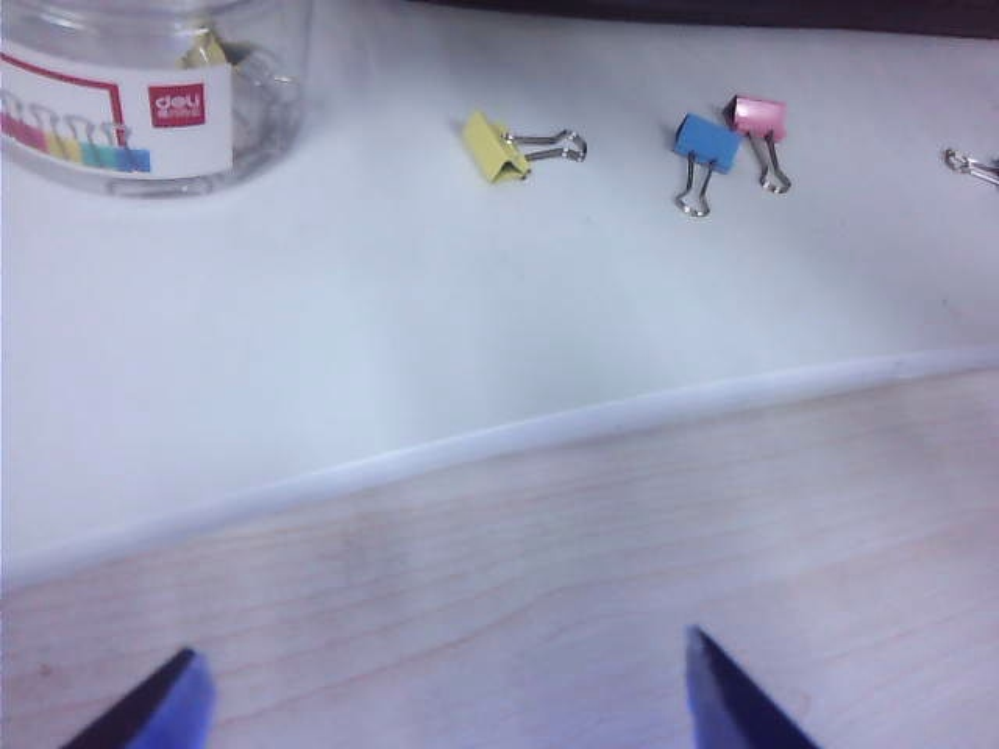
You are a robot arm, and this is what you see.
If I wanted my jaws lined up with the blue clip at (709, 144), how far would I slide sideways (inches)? right by 3
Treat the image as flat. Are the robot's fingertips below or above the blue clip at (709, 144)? below
